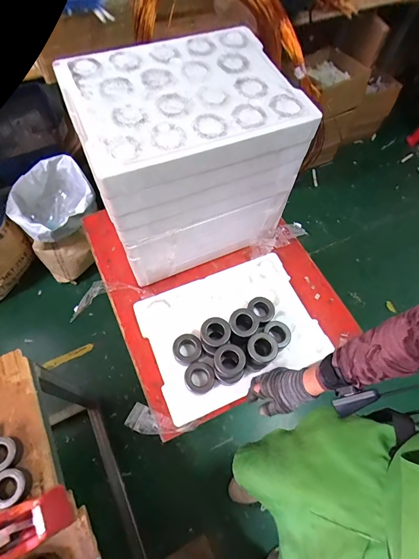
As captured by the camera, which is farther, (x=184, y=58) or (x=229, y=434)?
(x=229, y=434)

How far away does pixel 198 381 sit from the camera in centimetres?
65.6

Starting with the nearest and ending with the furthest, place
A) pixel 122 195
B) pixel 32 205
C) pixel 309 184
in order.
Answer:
1. pixel 122 195
2. pixel 32 205
3. pixel 309 184

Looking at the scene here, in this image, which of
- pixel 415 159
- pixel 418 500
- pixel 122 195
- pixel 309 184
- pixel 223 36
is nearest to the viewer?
pixel 418 500

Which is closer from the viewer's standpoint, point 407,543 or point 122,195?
point 407,543

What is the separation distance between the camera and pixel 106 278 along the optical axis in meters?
0.770

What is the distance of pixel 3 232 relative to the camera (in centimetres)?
124.0

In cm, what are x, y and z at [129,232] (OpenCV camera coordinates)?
(-14.4, -8.4, 56.9)

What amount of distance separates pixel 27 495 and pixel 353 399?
621 millimetres

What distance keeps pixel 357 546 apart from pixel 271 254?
0.577 m

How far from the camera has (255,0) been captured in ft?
3.804

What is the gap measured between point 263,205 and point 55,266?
106.2 centimetres

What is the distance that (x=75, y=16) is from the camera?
33.93 inches

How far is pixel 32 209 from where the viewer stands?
129.5 centimetres

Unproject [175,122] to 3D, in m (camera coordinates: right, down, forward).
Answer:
(-0.053, -0.241, 0.485)

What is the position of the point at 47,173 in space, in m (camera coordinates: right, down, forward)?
(-0.679, -0.446, 1.317)

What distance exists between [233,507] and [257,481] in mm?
656

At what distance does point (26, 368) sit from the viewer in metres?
0.703

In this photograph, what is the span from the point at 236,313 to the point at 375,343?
0.915 feet

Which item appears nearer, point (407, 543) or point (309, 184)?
point (407, 543)

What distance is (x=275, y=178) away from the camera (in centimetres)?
63.5

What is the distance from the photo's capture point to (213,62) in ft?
1.836

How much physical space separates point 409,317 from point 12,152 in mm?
1911
